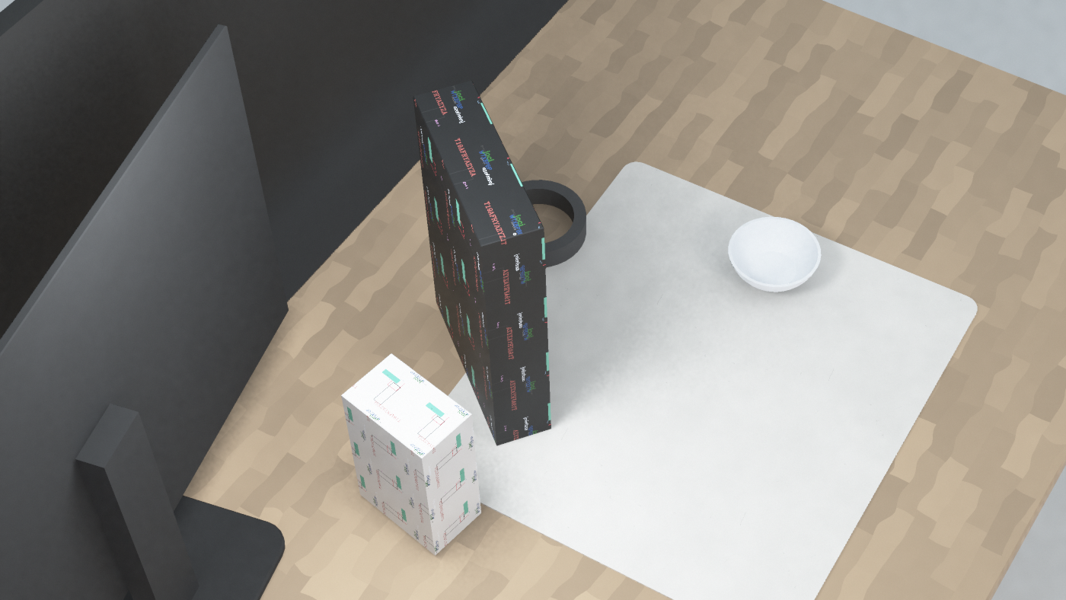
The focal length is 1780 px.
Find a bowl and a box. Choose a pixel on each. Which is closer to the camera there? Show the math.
Bowl: at (774, 253), depth ≈ 182.1 cm
Box: at (413, 453), depth ≈ 149.5 cm
Comparison: 149.5 < 182.1
Closer to the camera: box
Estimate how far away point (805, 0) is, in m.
2.069
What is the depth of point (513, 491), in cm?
165.4
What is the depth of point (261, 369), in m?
1.754
